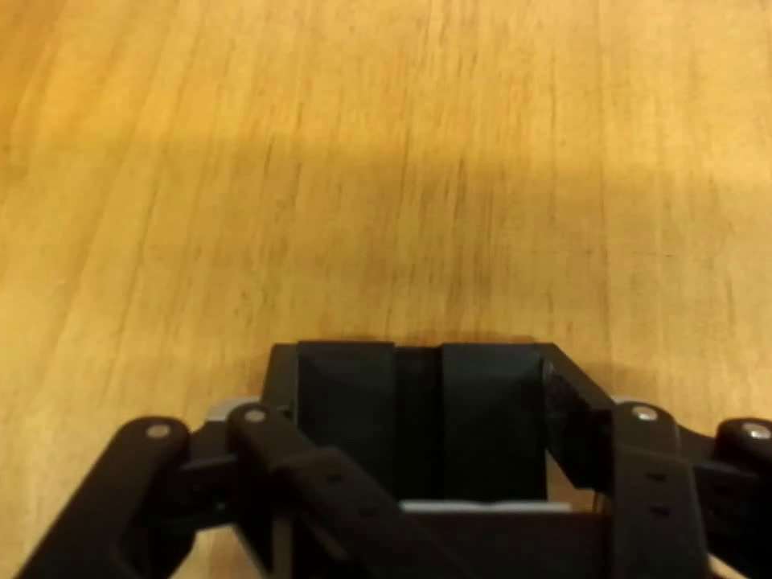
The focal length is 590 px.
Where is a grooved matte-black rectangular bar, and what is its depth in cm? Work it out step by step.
Pixel: (490, 371)
Endpoints: (443, 422), (542, 421)
Apparent span = √((542 - 443)² + (422 - 421)²) = 99 px
Physical span ≈ 2.5 cm
Distance from the camera = focal length · physical span / apparent span = 590 · 2.5 / 99 = 14.9 cm
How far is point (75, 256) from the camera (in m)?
0.180
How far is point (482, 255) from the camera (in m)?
0.177
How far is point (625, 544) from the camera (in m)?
0.078
